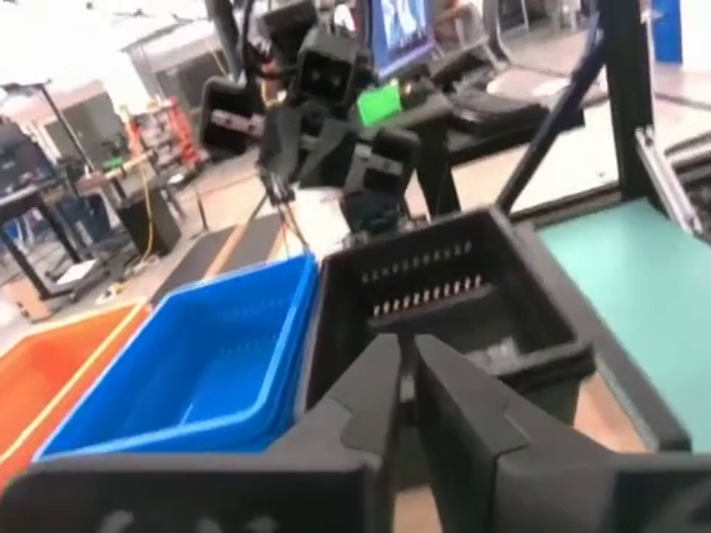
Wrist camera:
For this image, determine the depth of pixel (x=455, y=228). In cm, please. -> That's 32 cm.
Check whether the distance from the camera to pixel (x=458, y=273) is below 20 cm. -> No.
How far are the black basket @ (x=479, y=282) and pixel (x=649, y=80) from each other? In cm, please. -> That's roughly 47 cm.
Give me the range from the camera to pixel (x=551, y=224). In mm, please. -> It's about 689 mm away.
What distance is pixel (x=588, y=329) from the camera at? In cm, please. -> The camera is 21 cm from pixel (x=588, y=329).
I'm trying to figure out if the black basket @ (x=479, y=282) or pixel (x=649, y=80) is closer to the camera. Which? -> Looks like the black basket @ (x=479, y=282).
